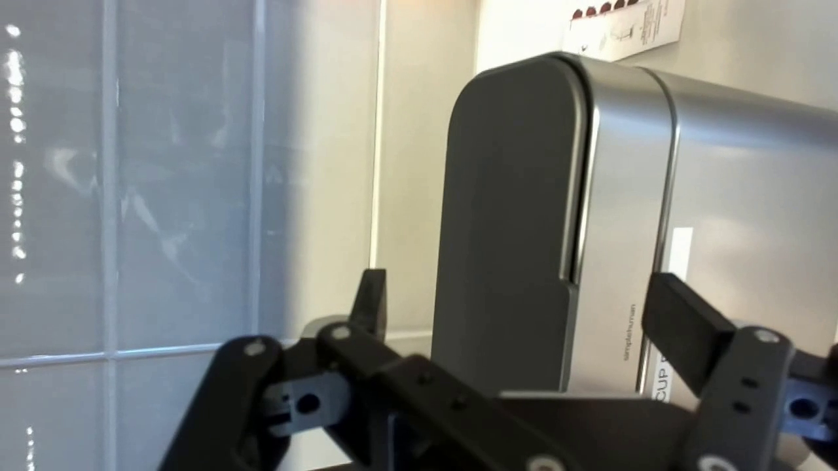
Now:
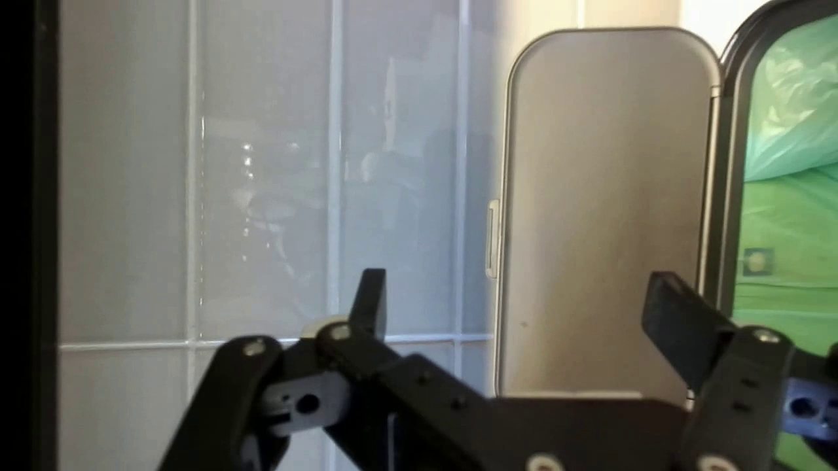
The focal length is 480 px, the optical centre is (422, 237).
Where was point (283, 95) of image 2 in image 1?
[42, 92]
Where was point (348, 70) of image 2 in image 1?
[125, 69]
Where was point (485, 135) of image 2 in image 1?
[283, 146]
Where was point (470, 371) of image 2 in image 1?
hidden
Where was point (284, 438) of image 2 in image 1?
on the gripper
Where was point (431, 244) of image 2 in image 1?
[224, 253]
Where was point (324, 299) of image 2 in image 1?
[100, 312]
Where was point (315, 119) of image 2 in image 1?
[84, 121]
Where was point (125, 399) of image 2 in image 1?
out of view
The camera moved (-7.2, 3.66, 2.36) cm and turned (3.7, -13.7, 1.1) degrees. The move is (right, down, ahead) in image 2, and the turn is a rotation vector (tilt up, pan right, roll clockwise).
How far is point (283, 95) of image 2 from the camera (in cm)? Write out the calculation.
Same point in image 1: (42, 92)
Lens distortion: small
With the camera's turn undone = (42, 92) rotated by (-3.7, 13.7, -1.1) degrees = (204, 148)
Shift in x = 204 - 283 = -79 px
Pixels from centre = 204 - 422 = -218 px
Depth = (focal length × move right - pixels from centre × move ahead) / shift = (480 × (-7.2) - (-218) × 2.36) / (-79) = (-3456 - (-514.48)) / (-79) = -2941.52 / (-79) = 37.2 cm
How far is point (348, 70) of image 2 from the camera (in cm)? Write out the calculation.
Same point in image 1: (125, 69)
Lens distortion: small
With the camera's turn undone = (125, 69) rotated by (-3.7, 13.7, -1.1) degrees = (267, 123)
Shift in x = 267 - 348 = -81 px
Pixels from centre = 267 - 422 = -155 px
Depth = (focal length × move right - pixels from centre × move ahead) / shift = (480 × (-7.2) - (-155) × 2.36) / (-81) = (-3456 - (-365.8)) / (-81) = -3090.2 / (-81) = 38.2 cm
